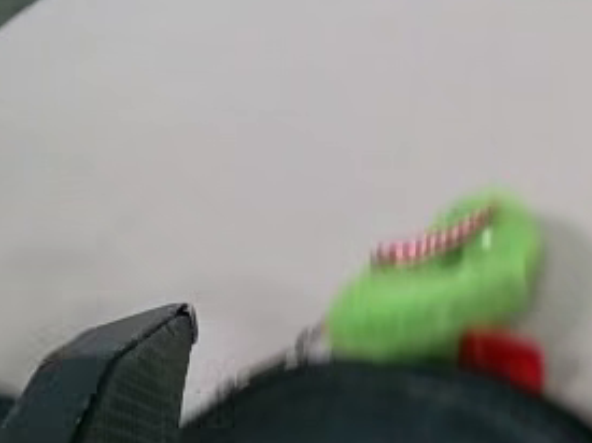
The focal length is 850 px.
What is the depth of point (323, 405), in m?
0.238
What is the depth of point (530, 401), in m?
0.215
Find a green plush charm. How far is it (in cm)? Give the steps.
Location: (455, 278)
Edge pixels: (333, 350), (539, 229)
Size in the image = sqrt((539 - 333)**2 + (350 - 229)**2) = 239 px
Actual size ~ 7.1 cm
Depth = focal length * actual size / size in the image = 850 * 7.1 / 239 = 25.3 cm
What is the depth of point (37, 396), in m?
0.074
